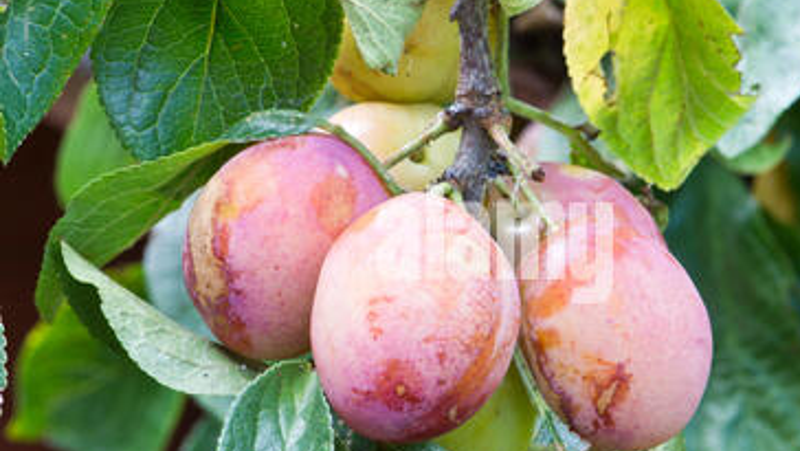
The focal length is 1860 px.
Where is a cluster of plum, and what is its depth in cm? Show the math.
Position in the image: (447, 282)
Edges: (214, 177), (702, 392)
Apparent span = √((702 − 214)² + (392 − 177)²) = 533 px
Actual span ≈ 11.1 cm
Distance = focal length × actual span / apparent span = 1860 × 11.1 / 533 = 38.7 cm
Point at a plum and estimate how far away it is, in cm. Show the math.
Position in the image: (414, 320)
Edges: (392, 441), (436, 196)
Apparent span = √((436 − 392)² + (441 − 196)²) = 249 px
Actual span ≈ 5.0 cm
Distance = focal length × actual span / apparent span = 1860 × 5.0 / 249 = 37.3 cm
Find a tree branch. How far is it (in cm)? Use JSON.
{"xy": [475, 89], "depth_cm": 41.2}
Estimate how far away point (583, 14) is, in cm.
45.1
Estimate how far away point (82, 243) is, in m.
0.422
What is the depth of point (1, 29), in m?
0.394
